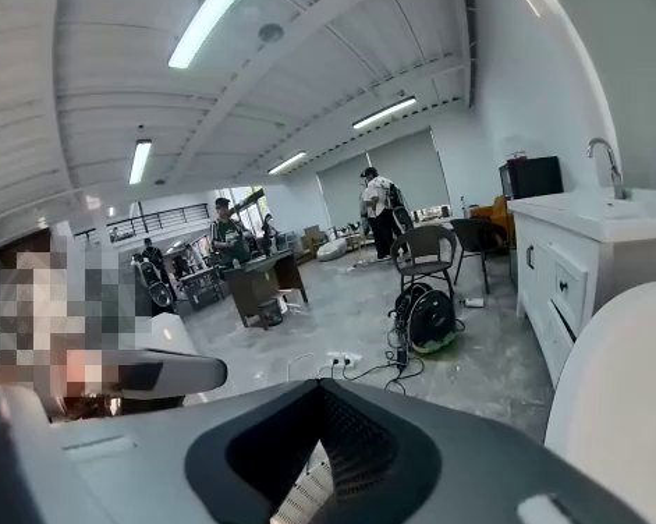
1. Check which of the surface at (307,340) and the surface at (472,162) is farther from the camera.
The surface at (472,162)
2. Which is the more distant of the surface at (407,148) and the surface at (458,112)?
The surface at (407,148)
3. Between the surface at (514,241) and the surface at (341,110), what's closest to the camera?
The surface at (514,241)
4. need distance the surface at (460,213) to the surface at (341,110)
[meters]
3.40 m
